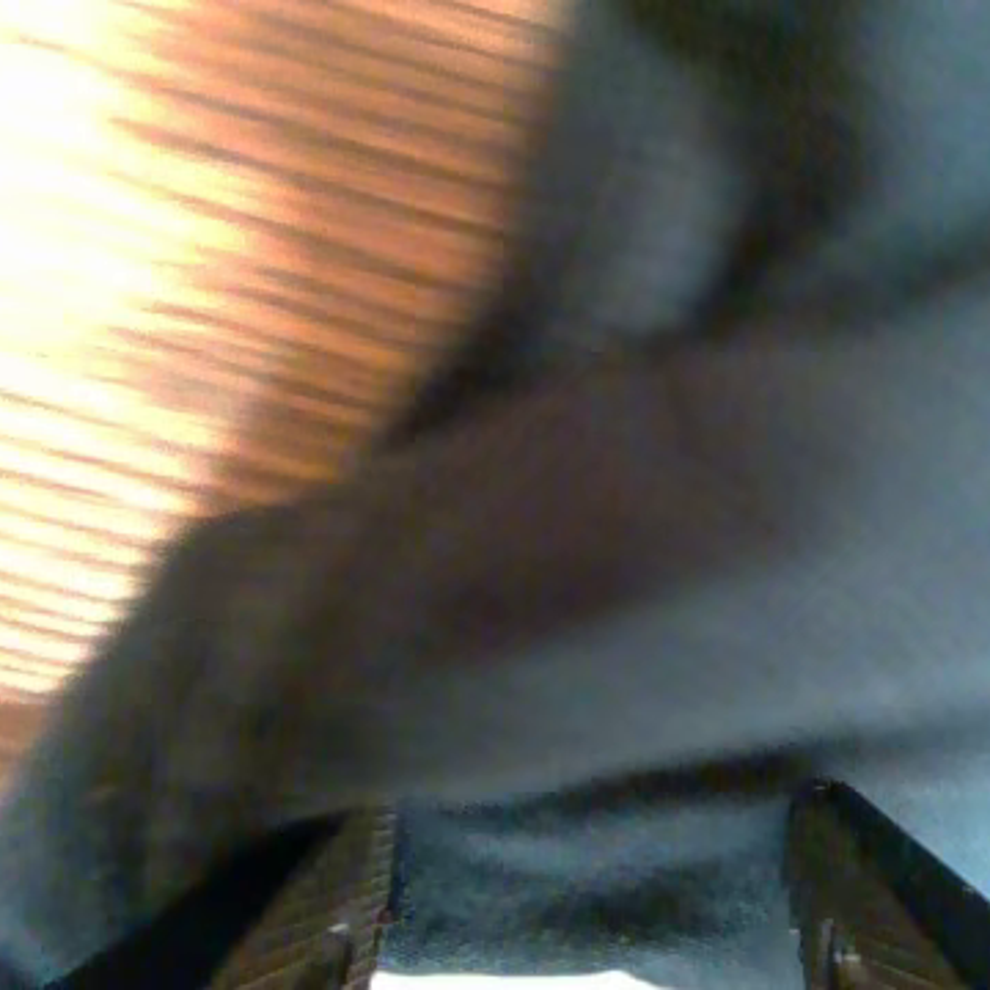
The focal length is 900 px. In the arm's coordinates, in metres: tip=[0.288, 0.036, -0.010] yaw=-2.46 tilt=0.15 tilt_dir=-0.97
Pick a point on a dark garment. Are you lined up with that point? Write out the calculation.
Dark garment: pixel (955, 518)
Where the gripper would land: (585, 784)
Offset right in the picture ≈ 0.038 m
Offset up in the picture ≈ 0.031 m
Picture right, in the arm's axes = (cos(yaw), sin(yaw)) = (cos(-2.46), sin(-2.46)) = (-0.777, -0.630)
Picture up, in the arm's axes = (-sin(yaw), cos(yaw)) = (0.630, -0.777)
Move = offset right × picture right + offset up × picture up = 0.038 × (-0.777, -0.630) + 0.031 × (0.630, -0.777) = (-0.010, -0.048) m
New position = tip + move = (0.288, 0.036) + (-0.010, -0.048) = (0.278, -0.012) m
Length of the move = √((-0.010)² + (-0.048)²) = 0.049 m
Lined up (within 0.02 m)? 0.049 ≥ 0.02, so no
